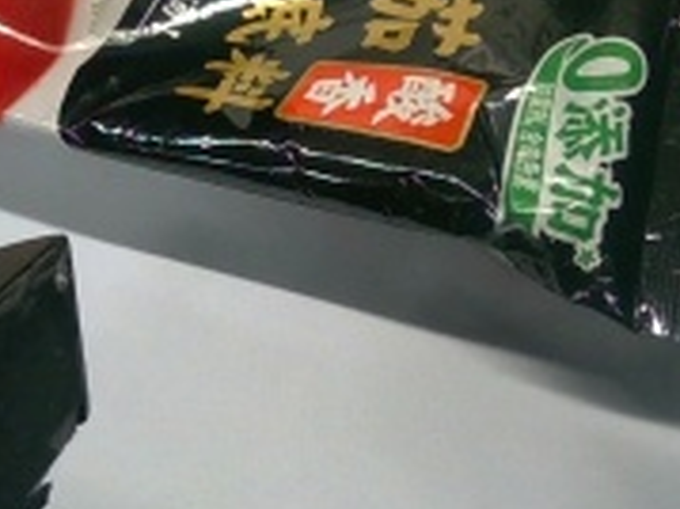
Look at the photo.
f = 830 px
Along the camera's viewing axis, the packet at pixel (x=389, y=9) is 15.0 cm out.
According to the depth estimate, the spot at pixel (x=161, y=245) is 16.5 cm from the camera.
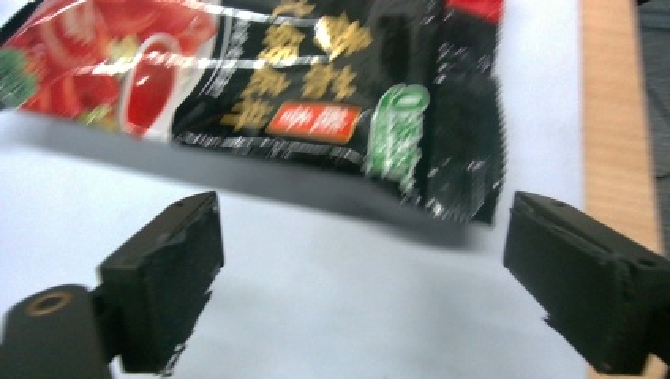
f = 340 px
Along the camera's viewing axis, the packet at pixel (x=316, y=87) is 14.1 cm out.
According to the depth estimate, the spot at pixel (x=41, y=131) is 17.9 cm from the camera.
